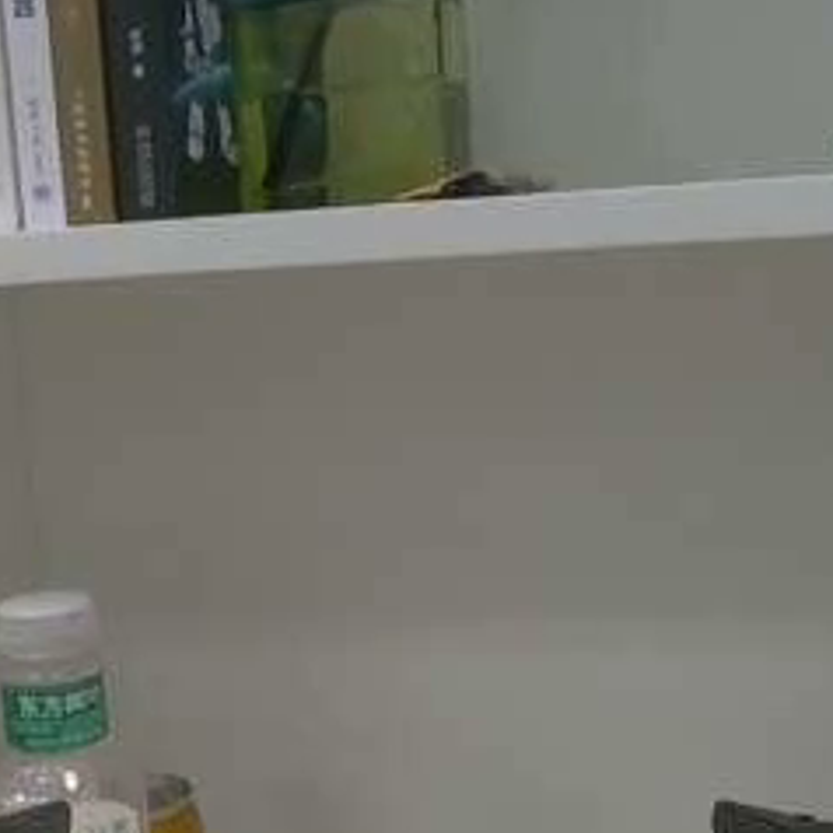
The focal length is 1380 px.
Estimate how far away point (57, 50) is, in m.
0.516
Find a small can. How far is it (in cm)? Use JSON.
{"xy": [173, 817], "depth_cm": 62.8}
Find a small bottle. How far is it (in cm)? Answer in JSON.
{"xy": [344, 71], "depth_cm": 55.3}
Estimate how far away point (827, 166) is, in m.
0.634
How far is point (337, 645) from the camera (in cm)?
73.5
